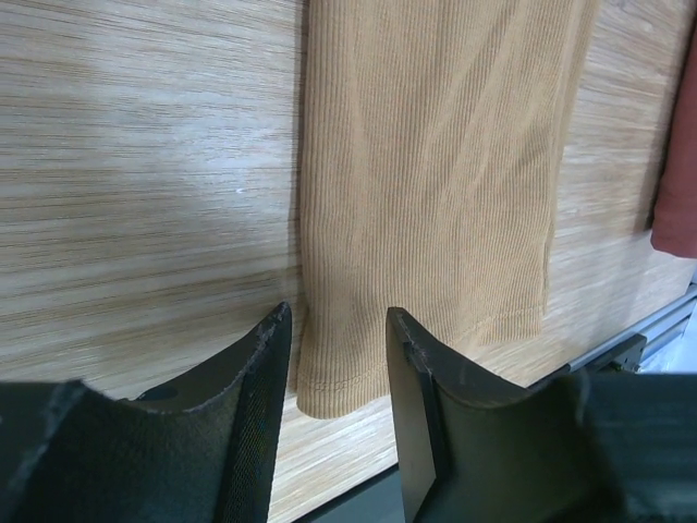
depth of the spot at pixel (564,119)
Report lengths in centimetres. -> 22.1 cm
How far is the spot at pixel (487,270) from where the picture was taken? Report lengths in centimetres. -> 21.4 cm
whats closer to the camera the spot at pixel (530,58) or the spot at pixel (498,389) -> the spot at pixel (498,389)
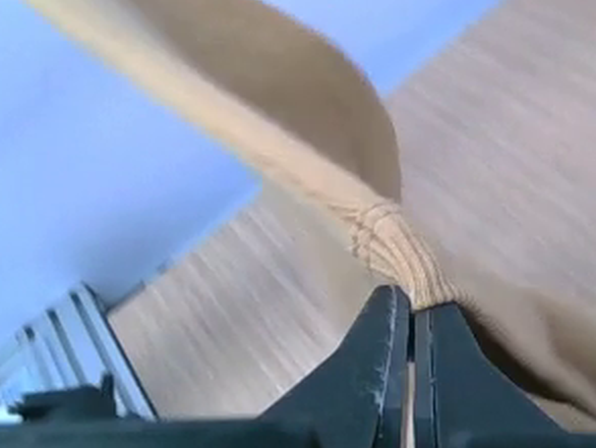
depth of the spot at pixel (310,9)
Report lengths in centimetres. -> 90.0 cm
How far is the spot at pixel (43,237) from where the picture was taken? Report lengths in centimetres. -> 89.9 cm
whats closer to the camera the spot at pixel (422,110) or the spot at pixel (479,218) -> the spot at pixel (479,218)
